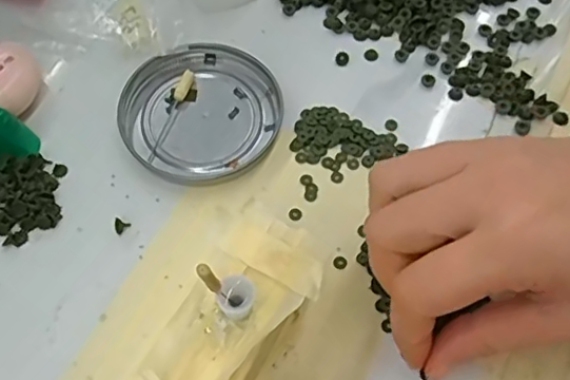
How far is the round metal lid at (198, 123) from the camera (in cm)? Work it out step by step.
Edges: (116, 113), (284, 113)
Real size ≈ 8.3 cm
Size in the image = 284 − 116 = 168 px
Focal length ≈ 590 px
Depth = focal length × real size ÷ size in the image = 590 × 8.3 ÷ 168 = 29.1 cm
